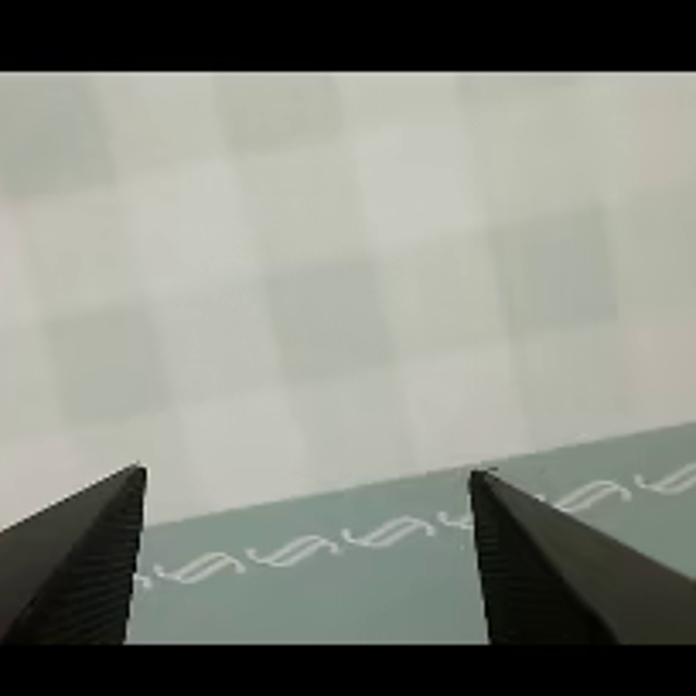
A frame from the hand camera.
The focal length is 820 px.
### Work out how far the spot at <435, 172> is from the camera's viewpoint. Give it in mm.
approx. 273 mm

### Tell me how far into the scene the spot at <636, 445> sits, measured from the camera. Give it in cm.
approx. 28.5 cm

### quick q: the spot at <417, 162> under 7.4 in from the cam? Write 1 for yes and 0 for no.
0

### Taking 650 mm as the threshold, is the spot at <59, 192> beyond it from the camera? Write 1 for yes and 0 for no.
0

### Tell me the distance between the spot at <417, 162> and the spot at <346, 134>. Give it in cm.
approx. 2.5 cm

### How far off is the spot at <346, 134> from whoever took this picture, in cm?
approx. 27.1 cm

